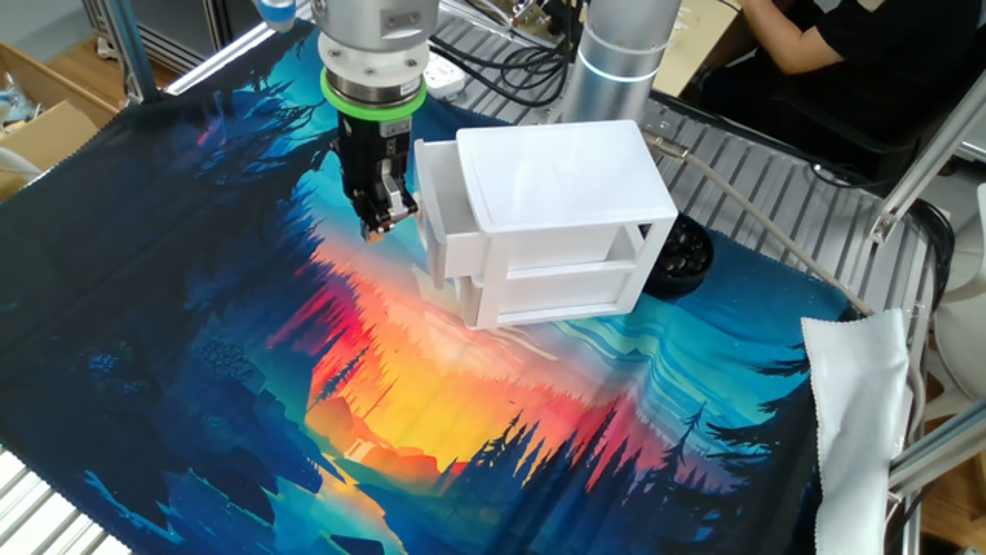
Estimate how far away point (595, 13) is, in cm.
99.0
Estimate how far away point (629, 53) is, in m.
0.992
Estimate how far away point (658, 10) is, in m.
0.938
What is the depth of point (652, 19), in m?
0.949
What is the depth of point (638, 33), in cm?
96.5
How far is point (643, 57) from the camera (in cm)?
100.0
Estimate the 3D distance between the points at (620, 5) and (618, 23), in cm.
2.5
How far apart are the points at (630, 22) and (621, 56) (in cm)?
5.4
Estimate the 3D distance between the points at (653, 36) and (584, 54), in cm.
11.2
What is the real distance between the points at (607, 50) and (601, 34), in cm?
2.3
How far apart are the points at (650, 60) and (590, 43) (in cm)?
9.0
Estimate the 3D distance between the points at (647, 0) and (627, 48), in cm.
7.5
